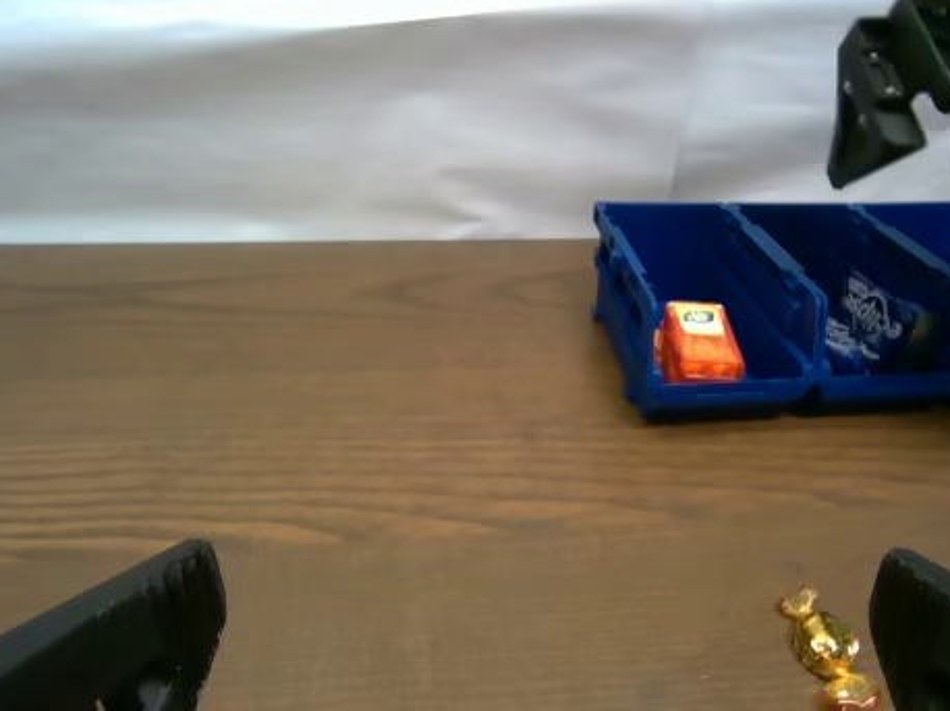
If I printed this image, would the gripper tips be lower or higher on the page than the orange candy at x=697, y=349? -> Lower
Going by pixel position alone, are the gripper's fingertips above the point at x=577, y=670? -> Yes
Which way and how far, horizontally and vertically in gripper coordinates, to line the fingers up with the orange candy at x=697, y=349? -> Right: 8cm / down: 11cm
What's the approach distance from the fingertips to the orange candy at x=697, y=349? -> 28cm
